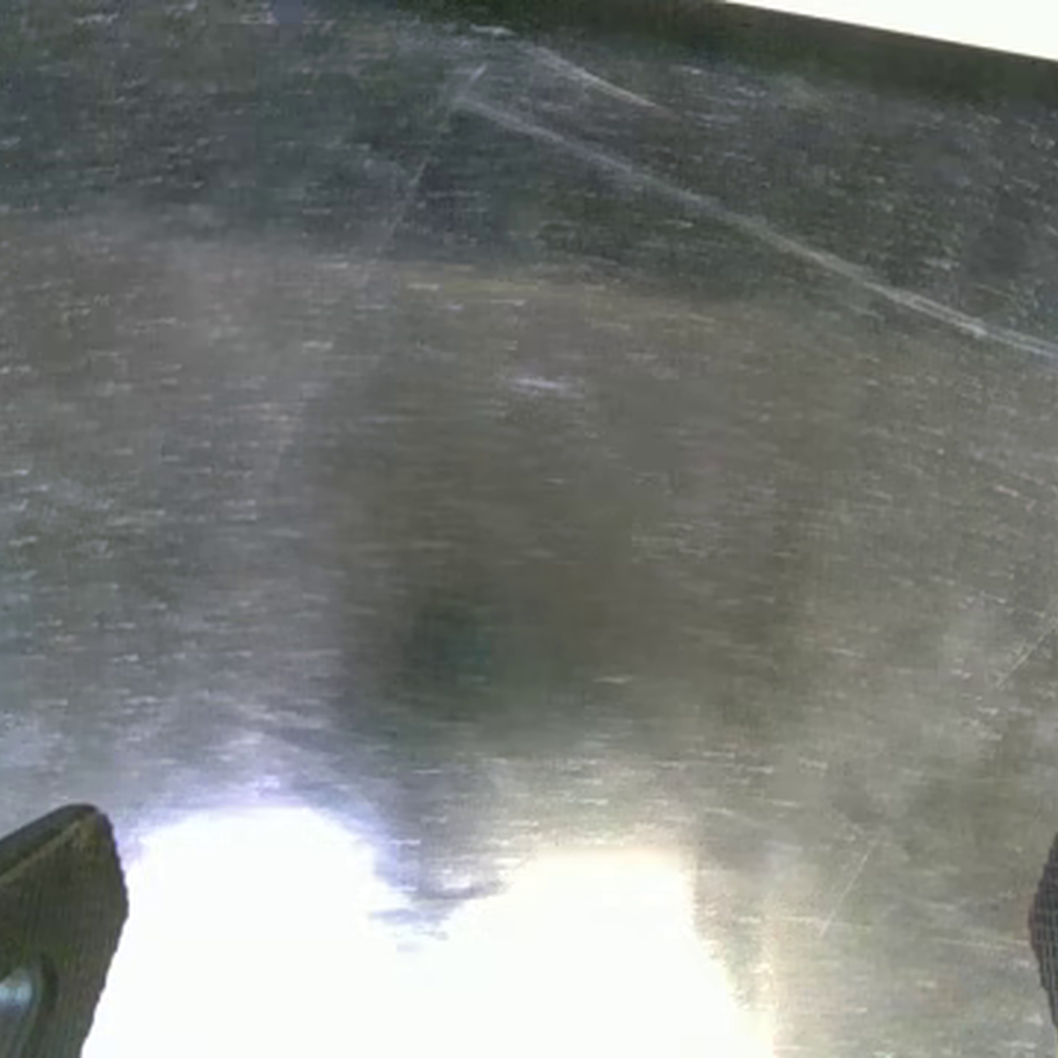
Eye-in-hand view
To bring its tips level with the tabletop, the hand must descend 13.4 centimetres.
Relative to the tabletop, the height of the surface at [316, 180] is 0.0 centimetres.
